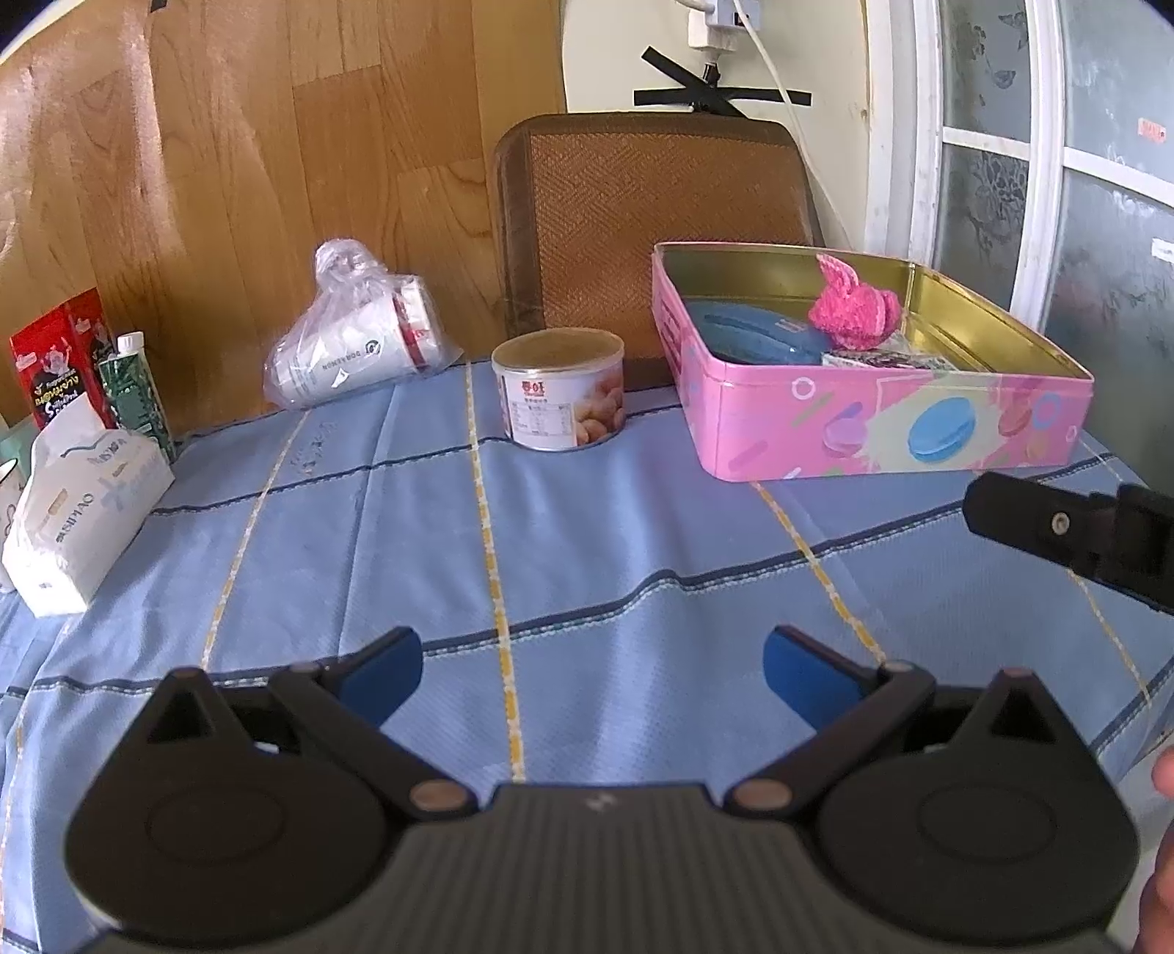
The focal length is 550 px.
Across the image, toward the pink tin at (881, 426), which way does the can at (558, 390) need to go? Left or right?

right

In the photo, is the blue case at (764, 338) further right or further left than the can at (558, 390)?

right

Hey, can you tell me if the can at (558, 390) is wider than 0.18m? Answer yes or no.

no

